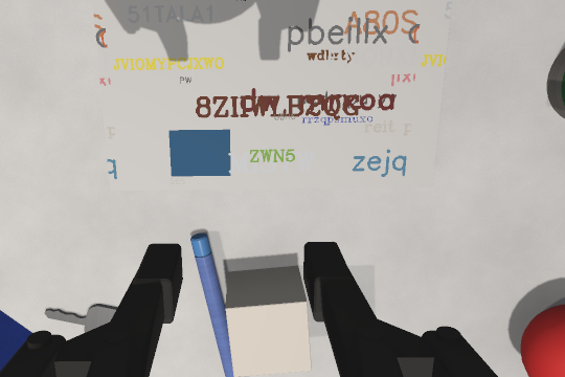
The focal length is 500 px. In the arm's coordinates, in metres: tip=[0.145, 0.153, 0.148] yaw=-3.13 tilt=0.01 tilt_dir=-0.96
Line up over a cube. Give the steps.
Cube: pixel (268, 322)
Where the gripper would land: (242, 140)
Gap right in the picture ≈ 0.014 m
Gap up in the picture ≈ -0.101 m
Picture right, in the arm's axes = (cos(yaw), sin(yaw)) = (cos(-3.13), sin(-3.13)) = (-1.000, -0.012)
Picture up, in the arm's axes = (-sin(yaw), cos(yaw)) = (0.012, -1.000)
Move = gap right * picture right + gap up * picture up = 0.014 * (-1.000, -0.012) + (-0.101) * (0.012, -1.000) = (-0.015, 0.101) m
New position = tip + move = (0.145, 0.153) + (-0.015, 0.101) = (0.130, 0.254) m
Distance to move = sqrt((-0.015)^2 + 0.101^2) = 0.102 m
Already lined up (within 0.02 m)? 0.102 >= 0.02, so no
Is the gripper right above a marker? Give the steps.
Marker: pixel (212, 297)
Where the gripper would land: (242, 140)
Gap right in the picture ≈ -0.021 m
Gap up in the picture ≈ -0.105 m
Picture right, in the arm's axes = (cos(yaw), sin(yaw)) = (cos(-3.13), sin(-3.13)) = (-1.000, -0.012)
Picture up, in the arm's axes = (-sin(yaw), cos(yaw)) = (0.012, -1.000)
Move = gap right * picture right + gap up * picture up = -0.021 * (-1.000, -0.012) + (-0.105) * (0.012, -1.000) = (0.020, 0.105) m
New position = tip + move = (0.145, 0.153) + (0.020, 0.105) = (0.165, 0.258) m
Distance to move = sqrt(0.020^2 + 0.105^2) = 0.107 m
Lined up (within 0.02 m)? 0.107 >= 0.02, so no
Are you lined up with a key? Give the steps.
Key: pixel (88, 320)
Where the gripper would land: (242, 140)
Gap right in the picture ≈ -0.110 m
Gap up in the picture ≈ -0.126 m
Picture right, in the arm's axes = (cos(yaw), sin(yaw)) = (cos(-3.13), sin(-3.13)) = (-1.000, -0.012)
Picture up, in the arm's axes = (-sin(yaw), cos(yaw)) = (0.012, -1.000)
Move = gap right * picture right + gap up * picture up = -0.110 * (-1.000, -0.012) + (-0.126) * (0.012, -1.000) = (0.108, 0.127) m
New position = tip + move = (0.145, 0.153) + (0.108, 0.127) = (0.253, 0.280) m
Distance to move = sqrt(0.108^2 + 0.127^2) = 0.167 m
Lined up (within 0.02 m)? 0.167 >= 0.02, so no
